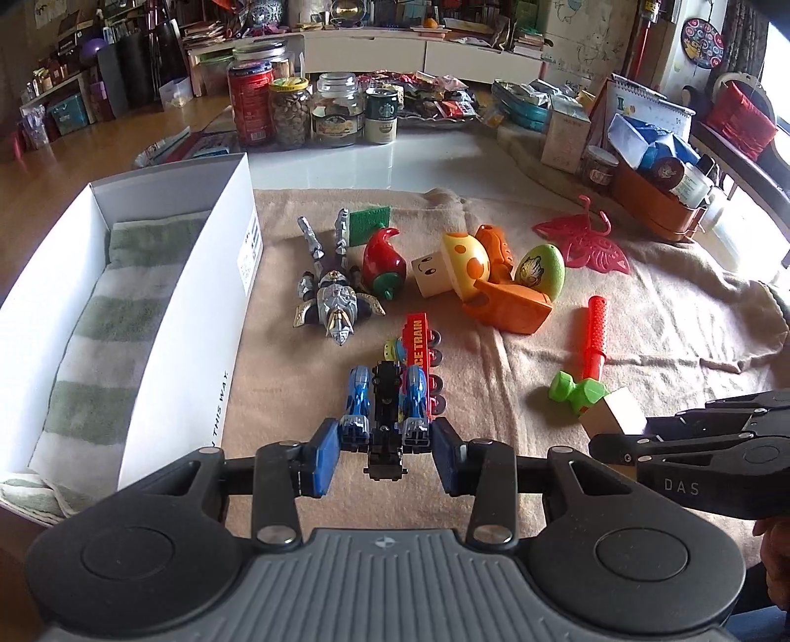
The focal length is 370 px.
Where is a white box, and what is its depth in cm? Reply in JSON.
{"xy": [182, 397], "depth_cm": 18.3}
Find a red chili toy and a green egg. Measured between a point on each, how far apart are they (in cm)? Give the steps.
Red chili toy: pixel (382, 263), depth ≈ 32.6 cm
Green egg: pixel (541, 270), depth ≈ 30.5 cm
Difference across the image ≈ 14.2 cm
Depth difference = 32.6 - 30.5 = 2.1 cm
Straight-line distance = sqrt(difference across the image^2 + depth difference^2) = sqrt(14.2^2 + 2.1^2) = 14.4 cm
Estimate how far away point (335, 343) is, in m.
0.309
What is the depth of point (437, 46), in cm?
159.6
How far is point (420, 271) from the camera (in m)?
0.331
